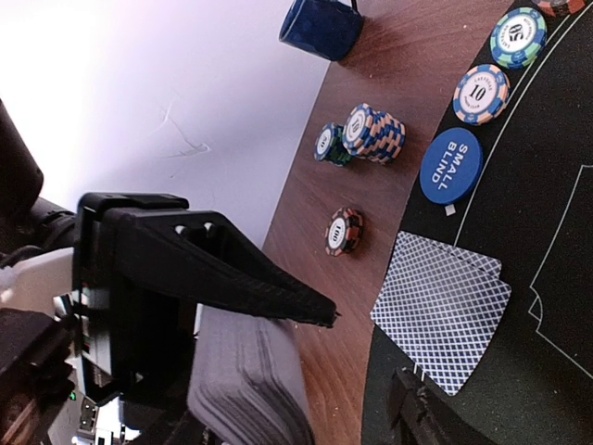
i need the depth for the single chip at pixel x=345, y=229
Report lengths in centimetres.
about 25.5 centimetres

i need the depth for the blue small-blind disc at pixel x=452, y=166
Report lengths in centimetres.
about 16.8 centimetres

i need the depth for pixel x=131, y=285
Report lengths in centimetres.
about 10.8 centimetres

